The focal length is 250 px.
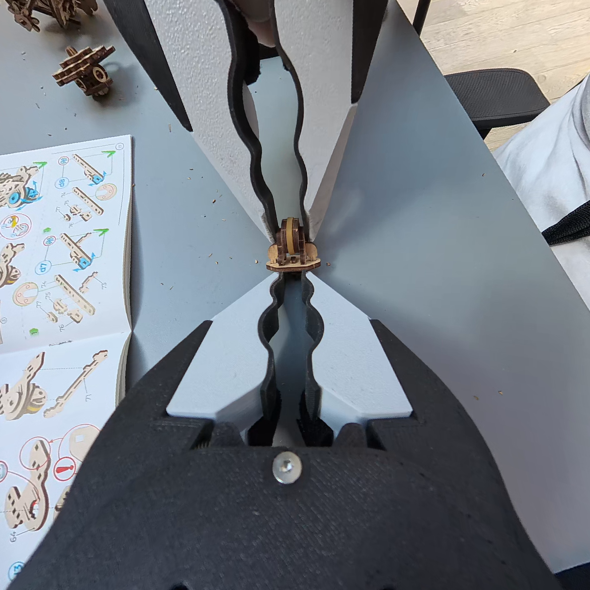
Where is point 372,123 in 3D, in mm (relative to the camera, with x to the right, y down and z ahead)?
(60, -132, 191)

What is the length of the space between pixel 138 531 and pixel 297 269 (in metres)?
0.12

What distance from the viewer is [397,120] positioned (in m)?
0.19

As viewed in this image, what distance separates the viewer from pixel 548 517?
4.68 inches

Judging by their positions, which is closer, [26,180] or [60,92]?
[26,180]

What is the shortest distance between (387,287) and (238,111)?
119 millimetres

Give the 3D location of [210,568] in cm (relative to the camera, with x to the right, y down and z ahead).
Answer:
(-1.3, 4.3, 3.9)

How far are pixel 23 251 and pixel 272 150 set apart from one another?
179 millimetres

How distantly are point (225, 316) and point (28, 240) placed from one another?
167mm

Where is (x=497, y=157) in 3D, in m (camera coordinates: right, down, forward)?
(0.207, -0.141, 0.254)

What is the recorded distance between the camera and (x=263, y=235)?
0.17m

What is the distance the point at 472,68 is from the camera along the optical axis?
48.35 inches

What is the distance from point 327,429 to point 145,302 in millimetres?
130

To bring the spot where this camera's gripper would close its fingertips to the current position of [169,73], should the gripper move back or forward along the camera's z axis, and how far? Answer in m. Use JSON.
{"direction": "back", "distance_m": 0.062}

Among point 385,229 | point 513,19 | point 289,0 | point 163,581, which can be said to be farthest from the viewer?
point 513,19

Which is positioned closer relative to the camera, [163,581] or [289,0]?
[163,581]

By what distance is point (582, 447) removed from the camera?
12.7 cm

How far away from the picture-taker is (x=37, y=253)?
0.521 ft

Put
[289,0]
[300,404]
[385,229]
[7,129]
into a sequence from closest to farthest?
[289,0] < [300,404] < [385,229] < [7,129]

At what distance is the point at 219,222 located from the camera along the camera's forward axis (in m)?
0.17

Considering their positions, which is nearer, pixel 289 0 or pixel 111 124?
pixel 289 0

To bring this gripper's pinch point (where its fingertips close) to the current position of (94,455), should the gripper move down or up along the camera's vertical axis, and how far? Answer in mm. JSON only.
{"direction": "down", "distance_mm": 51}

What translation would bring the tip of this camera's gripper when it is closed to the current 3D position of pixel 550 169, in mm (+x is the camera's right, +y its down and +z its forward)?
(205, -86, 45)

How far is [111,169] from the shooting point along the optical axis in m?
0.18

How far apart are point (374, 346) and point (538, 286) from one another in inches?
5.56

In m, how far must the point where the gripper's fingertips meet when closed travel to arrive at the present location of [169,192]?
0.11

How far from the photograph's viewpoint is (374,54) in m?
0.21
